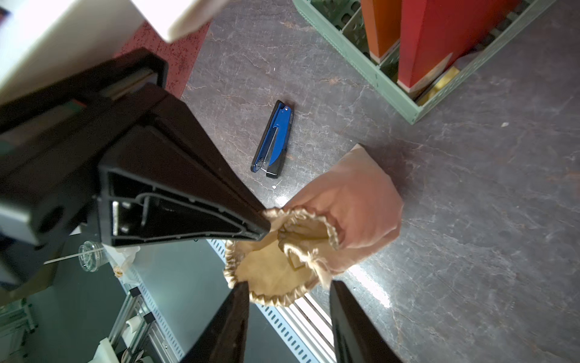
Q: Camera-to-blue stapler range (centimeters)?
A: ~44.5 centimetres.
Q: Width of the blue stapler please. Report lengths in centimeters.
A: ~5.5 centimetres.
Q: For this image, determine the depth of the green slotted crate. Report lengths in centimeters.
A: ~30.5 centimetres.
